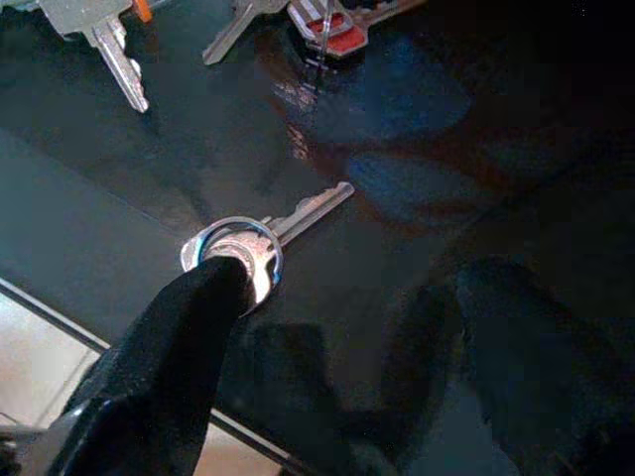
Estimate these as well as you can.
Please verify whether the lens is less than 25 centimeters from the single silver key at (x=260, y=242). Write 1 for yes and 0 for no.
1
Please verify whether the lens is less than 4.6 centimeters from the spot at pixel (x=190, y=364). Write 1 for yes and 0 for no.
0
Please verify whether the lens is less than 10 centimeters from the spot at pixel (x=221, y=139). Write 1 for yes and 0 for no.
0
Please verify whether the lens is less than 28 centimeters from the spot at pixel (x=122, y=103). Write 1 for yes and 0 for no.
1
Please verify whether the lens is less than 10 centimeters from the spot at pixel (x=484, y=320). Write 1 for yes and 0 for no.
1
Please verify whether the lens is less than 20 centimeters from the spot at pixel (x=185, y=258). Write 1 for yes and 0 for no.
1
